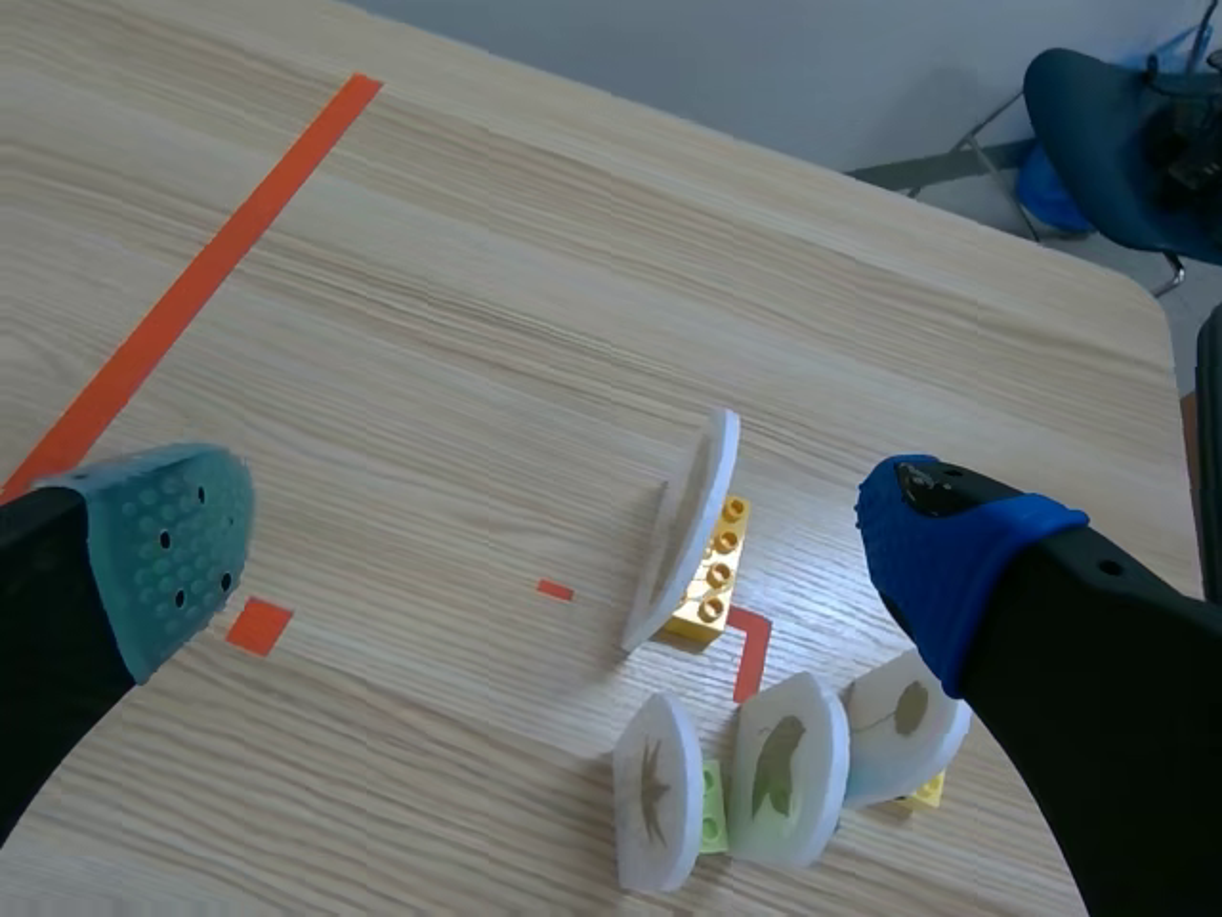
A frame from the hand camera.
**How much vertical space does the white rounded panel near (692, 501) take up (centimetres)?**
10.3

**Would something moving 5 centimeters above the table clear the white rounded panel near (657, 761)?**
No.

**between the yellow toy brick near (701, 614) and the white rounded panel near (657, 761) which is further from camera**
yellow toy brick

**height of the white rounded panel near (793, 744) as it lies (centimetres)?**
9.0

